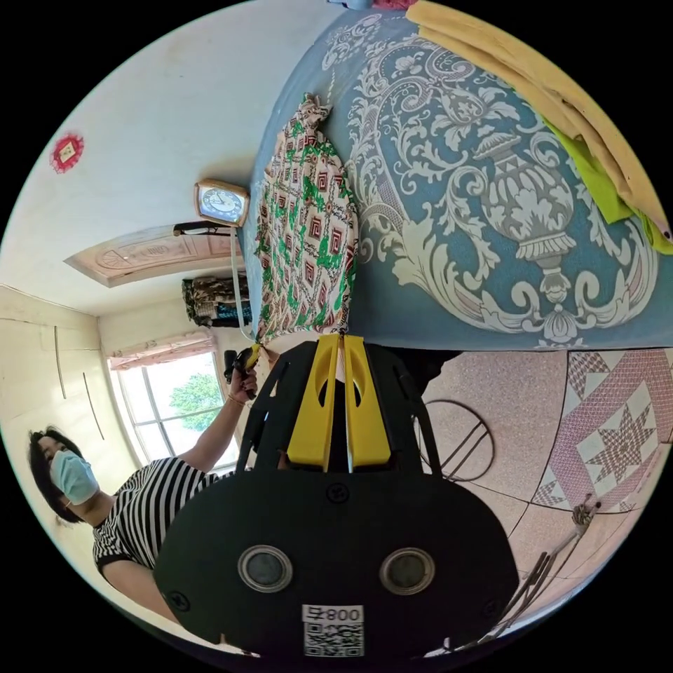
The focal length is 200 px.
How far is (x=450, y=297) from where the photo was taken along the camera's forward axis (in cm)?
15.5

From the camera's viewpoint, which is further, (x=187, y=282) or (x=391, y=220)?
(x=187, y=282)

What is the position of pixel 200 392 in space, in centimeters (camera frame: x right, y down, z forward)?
(-274.6, 99.5, 322.1)

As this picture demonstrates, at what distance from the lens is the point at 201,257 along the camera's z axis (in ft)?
6.559

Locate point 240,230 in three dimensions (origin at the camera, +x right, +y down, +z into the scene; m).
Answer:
(-0.779, -0.878, 1.280)

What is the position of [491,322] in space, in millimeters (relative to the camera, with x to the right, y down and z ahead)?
(126, -17, 134)

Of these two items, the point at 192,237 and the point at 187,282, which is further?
the point at 187,282

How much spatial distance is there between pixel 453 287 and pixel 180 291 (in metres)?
3.787

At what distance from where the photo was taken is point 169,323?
2.756m

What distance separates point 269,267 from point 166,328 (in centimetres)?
349.3

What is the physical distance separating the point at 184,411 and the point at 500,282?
462.5 centimetres

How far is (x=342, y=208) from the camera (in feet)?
0.836

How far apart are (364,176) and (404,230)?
11.9 cm

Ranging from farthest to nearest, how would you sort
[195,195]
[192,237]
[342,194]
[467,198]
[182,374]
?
1. [182,374]
2. [192,237]
3. [195,195]
4. [342,194]
5. [467,198]

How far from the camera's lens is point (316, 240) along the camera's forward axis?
0.353 m

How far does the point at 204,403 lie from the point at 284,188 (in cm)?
413.1

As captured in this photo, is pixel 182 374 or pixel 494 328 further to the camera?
pixel 182 374

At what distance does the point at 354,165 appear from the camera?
0.730 feet

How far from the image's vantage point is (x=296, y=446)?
0.062 metres

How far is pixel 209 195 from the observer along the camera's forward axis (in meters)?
0.896

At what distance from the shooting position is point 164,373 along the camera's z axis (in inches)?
112.49

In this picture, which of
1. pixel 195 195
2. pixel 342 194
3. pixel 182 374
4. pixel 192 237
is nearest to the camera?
pixel 342 194

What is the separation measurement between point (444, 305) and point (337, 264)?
19.1 cm
